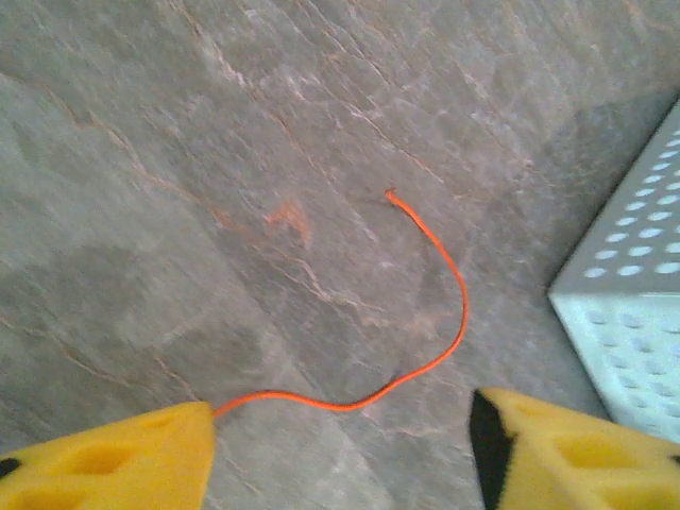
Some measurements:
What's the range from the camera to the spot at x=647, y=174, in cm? Around 24.5 cm.
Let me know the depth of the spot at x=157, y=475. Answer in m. It's roughly 0.069 m from the lens.
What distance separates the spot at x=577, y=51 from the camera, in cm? It's about 25.8 cm away.
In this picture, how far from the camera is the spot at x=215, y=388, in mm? 136 mm.
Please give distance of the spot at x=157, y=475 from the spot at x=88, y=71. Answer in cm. Around 11.4 cm.
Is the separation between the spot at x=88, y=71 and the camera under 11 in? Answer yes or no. yes
